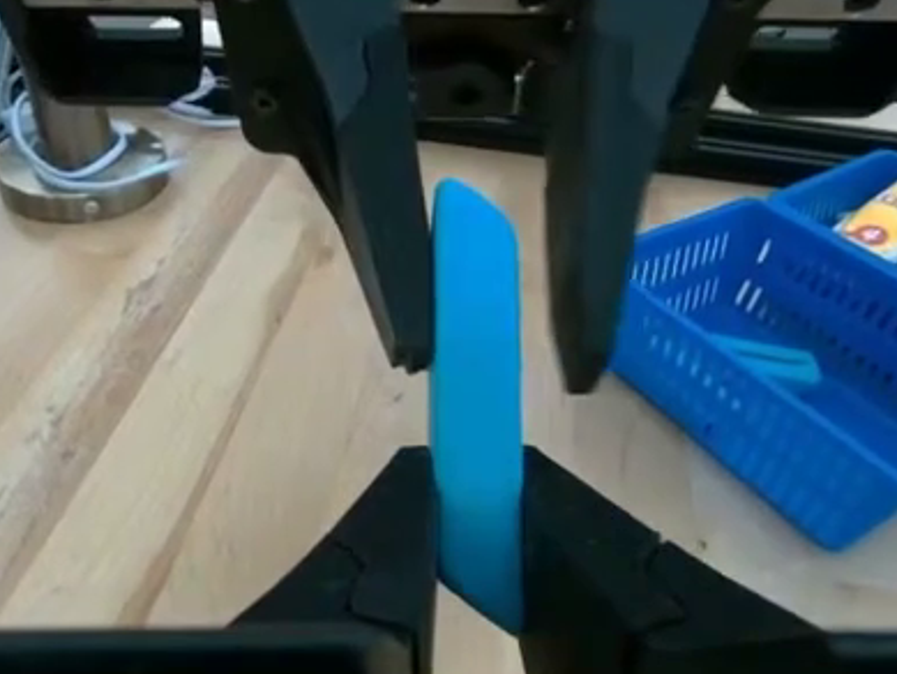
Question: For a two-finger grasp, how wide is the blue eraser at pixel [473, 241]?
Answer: 1.1 centimeters

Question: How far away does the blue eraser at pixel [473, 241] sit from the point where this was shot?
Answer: 10.7 centimeters

